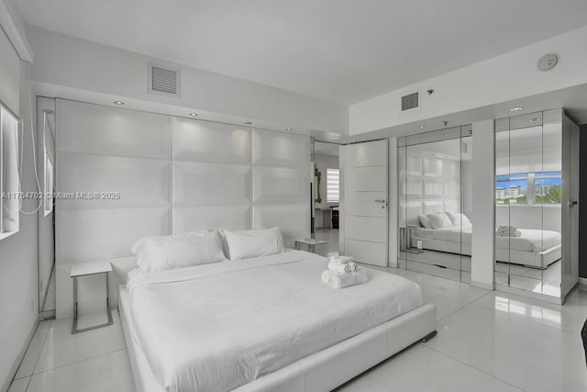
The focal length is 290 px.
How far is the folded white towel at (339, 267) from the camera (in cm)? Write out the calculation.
Opposite edges: (327, 268), (351, 268)
Real size ~ 20.7 cm
Size in pixels = 351 - 327 = 24 px
Distance from the camera = focal length * real size / size in pixels = 290 * 20.7 / 24 = 250.1 cm
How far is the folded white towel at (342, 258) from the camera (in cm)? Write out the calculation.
Opposite edges: (327, 257), (353, 260)
Real size ~ 23.5 cm
Size in pixels = sqrt((353 - 327)**2 + (260 - 257)**2) = 26 px
Distance from the camera = focal length * real size / size in pixels = 290 * 23.5 / 26 = 262.1 cm
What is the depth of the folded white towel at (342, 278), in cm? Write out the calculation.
Opposite edges: (321, 279), (368, 278)
Real size ~ 40.2 cm
Size in pixels = sqrt((368 - 321)**2 + (279 - 278)**2) = 47 px
Distance from the camera = focal length * real size / size in pixels = 290 * 40.2 / 47 = 248.0 cm
